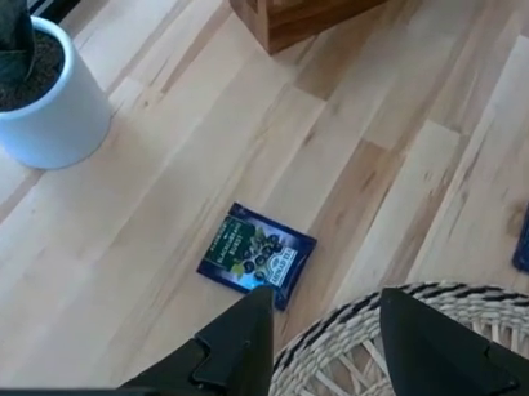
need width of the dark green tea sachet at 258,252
roughly 7.5 cm
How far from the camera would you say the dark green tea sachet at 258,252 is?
It's about 33.7 cm away.
